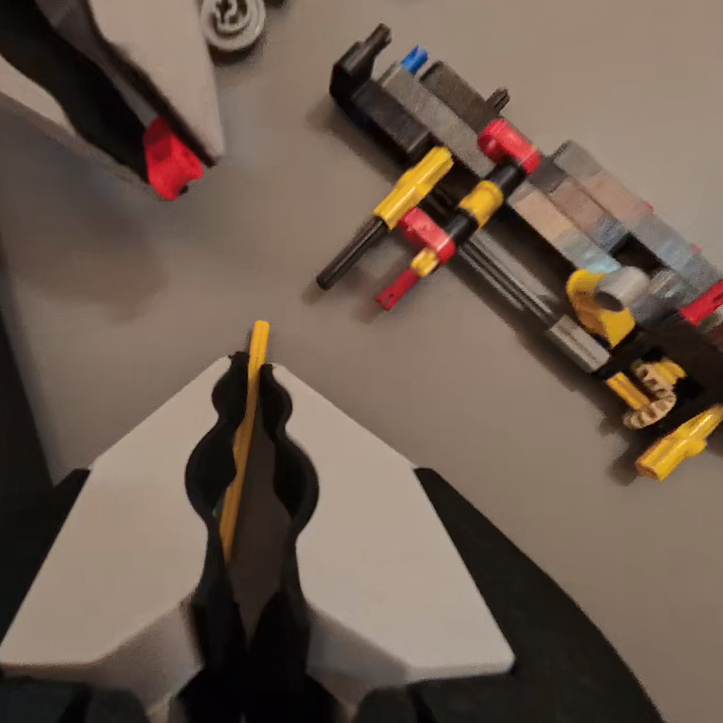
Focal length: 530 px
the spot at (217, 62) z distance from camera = 6 inches
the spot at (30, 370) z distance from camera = 6 inches
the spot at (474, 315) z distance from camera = 6 inches
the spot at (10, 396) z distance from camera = 5 inches
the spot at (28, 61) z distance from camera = 4 inches
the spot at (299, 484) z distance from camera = 4 inches
